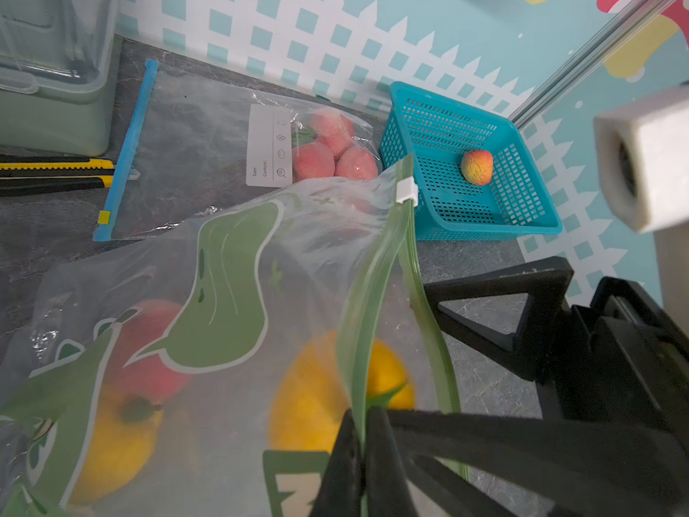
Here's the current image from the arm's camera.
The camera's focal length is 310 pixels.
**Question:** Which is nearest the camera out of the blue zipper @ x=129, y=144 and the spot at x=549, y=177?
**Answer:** The blue zipper @ x=129, y=144.

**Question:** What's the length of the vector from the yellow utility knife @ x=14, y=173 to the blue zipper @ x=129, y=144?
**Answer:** 0.102 m.

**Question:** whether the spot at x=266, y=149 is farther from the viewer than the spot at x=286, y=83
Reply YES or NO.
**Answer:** NO.

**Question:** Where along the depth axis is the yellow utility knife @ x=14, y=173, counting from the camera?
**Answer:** 0.310 m.

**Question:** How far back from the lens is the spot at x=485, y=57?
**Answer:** 0.590 m.

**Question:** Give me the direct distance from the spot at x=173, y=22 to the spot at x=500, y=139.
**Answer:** 0.641 m.

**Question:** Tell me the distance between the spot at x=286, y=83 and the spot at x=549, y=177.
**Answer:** 0.608 m.

